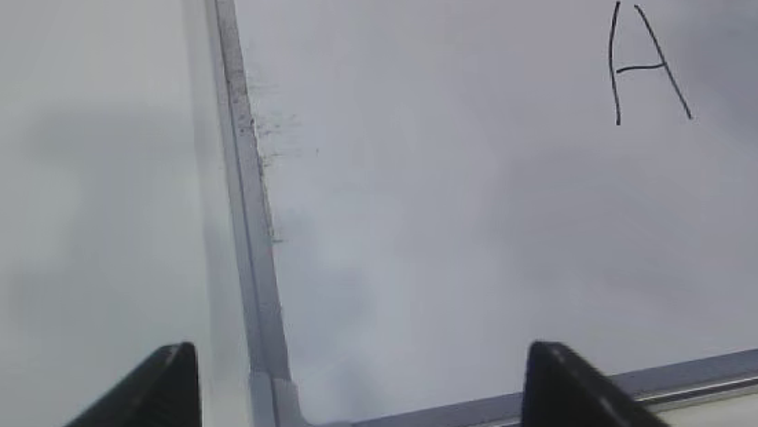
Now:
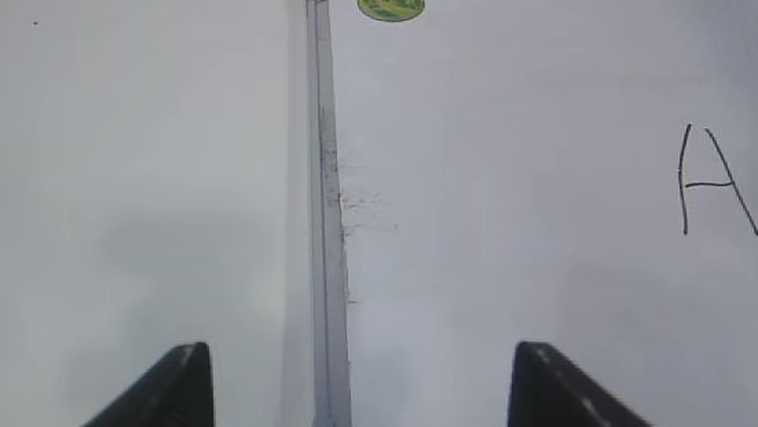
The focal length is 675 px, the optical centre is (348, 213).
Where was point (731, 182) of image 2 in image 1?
[662, 63]
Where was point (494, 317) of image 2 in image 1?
[429, 239]
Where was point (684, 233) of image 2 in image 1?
[617, 124]
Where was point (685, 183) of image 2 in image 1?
[616, 69]
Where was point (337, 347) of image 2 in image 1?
[267, 292]
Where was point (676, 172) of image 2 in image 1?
[606, 57]
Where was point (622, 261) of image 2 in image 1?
[556, 161]
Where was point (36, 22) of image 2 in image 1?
out of view
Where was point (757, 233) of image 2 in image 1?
[690, 117]
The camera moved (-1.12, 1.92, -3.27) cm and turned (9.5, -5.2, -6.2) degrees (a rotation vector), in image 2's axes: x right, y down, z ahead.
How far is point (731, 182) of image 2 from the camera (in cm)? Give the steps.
In image 1: (662, 63)
Lens distortion: small
Without the rotation = (662, 63) rotated by (-9.5, 5.2, 6.2) degrees = (742, 212)
Parallax in y = 212 - 182 = 30 px
Pixels from centre = 212 - 213 = -1 px
Depth = (focal length × move down - pixels from centre × move ahead) / parallax = (675 × 1.92 - (-1) × (-3.27)) / 30 = (1296 - 3.27) / 30 = 1292.73 / 30 = 43.1 cm
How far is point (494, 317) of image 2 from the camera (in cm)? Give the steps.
In image 1: (429, 239)
Lens distortion: small
Without the rotation = (429, 239) rotated by (-9.5, 5.2, 6.2) degrees = (485, 366)
Parallax in y = 366 - 317 = 49 px
Pixels from centre = 366 - 213 = 153 px
Depth = (focal length × move down - pixels from centre × move ahead) / parallax = (675 × 1.92 - 153 × (-3.27)) / 49 = (1296 - (-500.31)) / 49 = 1796.31 / 49 = 36.7 cm
